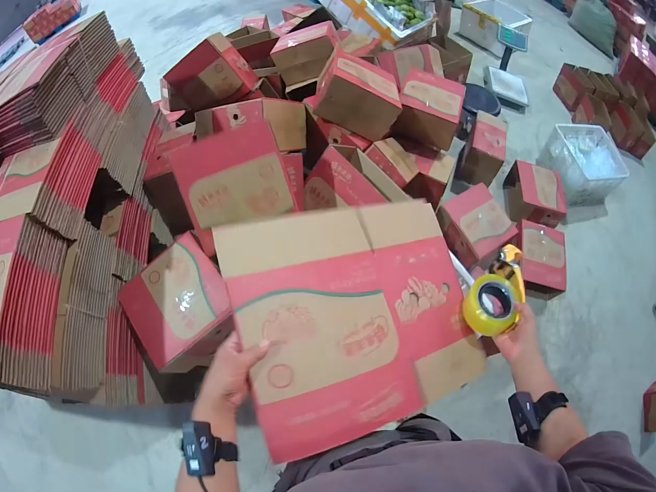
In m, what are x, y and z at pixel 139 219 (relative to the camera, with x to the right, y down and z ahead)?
(-0.634, -0.096, 0.955)

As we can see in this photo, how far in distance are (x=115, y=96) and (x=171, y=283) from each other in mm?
641

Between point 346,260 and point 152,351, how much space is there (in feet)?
1.851

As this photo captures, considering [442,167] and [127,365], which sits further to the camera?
[442,167]

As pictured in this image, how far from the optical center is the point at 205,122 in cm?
95.8

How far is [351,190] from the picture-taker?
35.81 inches

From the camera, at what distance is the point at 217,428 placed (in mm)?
352

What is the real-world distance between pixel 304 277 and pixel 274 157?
0.384 m

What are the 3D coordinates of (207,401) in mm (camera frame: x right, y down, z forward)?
(-152, 204, 364)

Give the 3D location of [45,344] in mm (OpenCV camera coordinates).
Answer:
(-625, 222, 487)

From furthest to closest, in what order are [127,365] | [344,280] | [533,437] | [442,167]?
[442,167] → [127,365] → [344,280] → [533,437]

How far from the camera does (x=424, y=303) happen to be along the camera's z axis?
551 millimetres

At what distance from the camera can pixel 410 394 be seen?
0.466 metres

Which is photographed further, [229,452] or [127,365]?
[127,365]

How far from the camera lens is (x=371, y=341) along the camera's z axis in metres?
0.479

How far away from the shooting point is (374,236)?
22.28 inches

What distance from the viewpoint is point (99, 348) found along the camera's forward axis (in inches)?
25.68

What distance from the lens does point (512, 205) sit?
1.518m

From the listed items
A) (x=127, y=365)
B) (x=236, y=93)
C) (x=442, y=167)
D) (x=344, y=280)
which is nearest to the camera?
(x=344, y=280)

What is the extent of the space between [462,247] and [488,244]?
120mm

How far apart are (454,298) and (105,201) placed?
0.986 m

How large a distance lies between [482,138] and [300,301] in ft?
4.522

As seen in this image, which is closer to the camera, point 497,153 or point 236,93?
point 236,93
